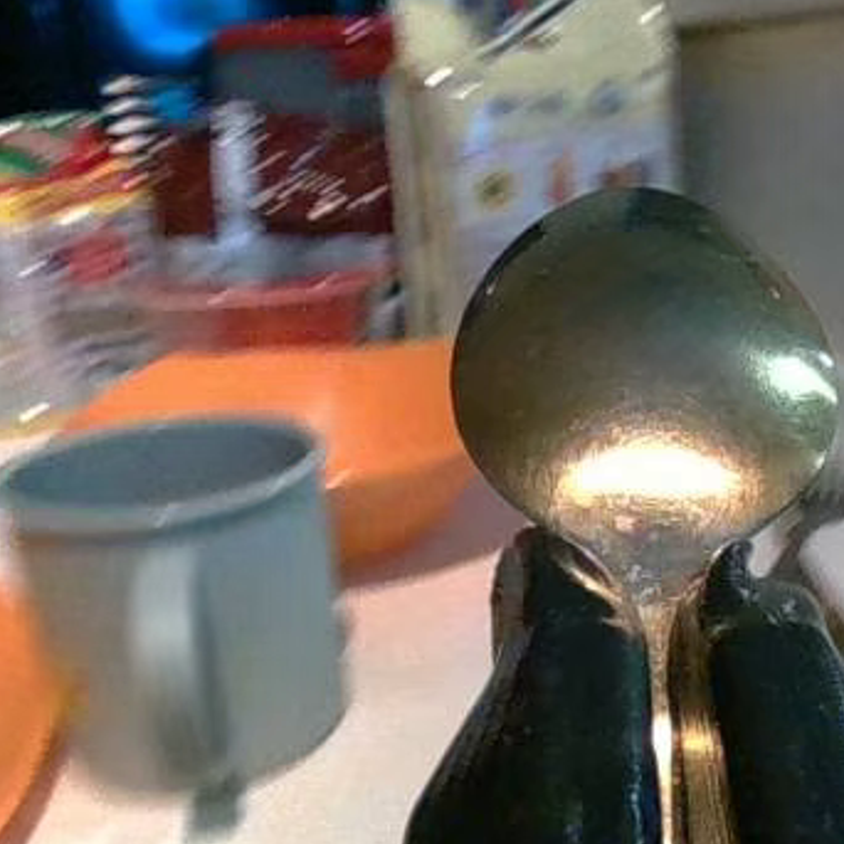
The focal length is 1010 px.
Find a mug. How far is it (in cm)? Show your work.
Position in the image: (171, 539)
Opposite edges: (39, 623), (333, 586)
Size in the image = √((333 - 39)² + (623 - 586)²) = 296 px
Physical size ≈ 7.5 cm
Depth = focal length × physical size / size in the image = 1010 × 7.5 / 296 = 25.6 cm
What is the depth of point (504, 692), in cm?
7.3
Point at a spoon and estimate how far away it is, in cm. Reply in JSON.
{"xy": [647, 378], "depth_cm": 11.1}
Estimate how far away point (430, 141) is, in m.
0.528
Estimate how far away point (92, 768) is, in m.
0.260
